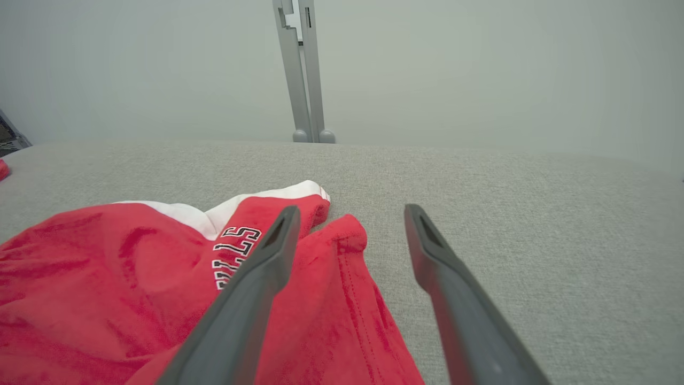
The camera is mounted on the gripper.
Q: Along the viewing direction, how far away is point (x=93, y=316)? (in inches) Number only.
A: 6.0
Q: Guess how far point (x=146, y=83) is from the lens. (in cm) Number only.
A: 64.8
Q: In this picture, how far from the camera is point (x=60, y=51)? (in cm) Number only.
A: 61.8
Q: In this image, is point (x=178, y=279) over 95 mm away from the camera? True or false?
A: True.
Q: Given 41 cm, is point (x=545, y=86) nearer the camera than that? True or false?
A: False.
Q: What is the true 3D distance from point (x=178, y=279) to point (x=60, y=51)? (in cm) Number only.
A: 86.6
